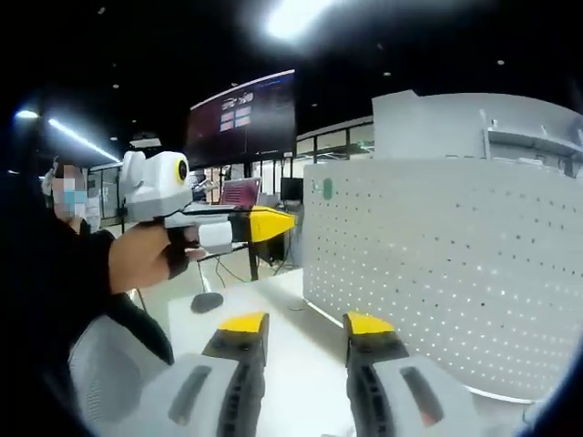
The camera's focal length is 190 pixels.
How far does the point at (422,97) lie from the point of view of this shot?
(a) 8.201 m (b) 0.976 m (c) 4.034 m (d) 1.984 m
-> d
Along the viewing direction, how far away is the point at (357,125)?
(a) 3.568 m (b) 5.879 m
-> a
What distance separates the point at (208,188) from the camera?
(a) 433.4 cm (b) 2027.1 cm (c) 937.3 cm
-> a
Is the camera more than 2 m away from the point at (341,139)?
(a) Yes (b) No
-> a
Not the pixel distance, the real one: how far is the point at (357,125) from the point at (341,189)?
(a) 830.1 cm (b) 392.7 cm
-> b
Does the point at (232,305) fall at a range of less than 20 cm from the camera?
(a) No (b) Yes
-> a
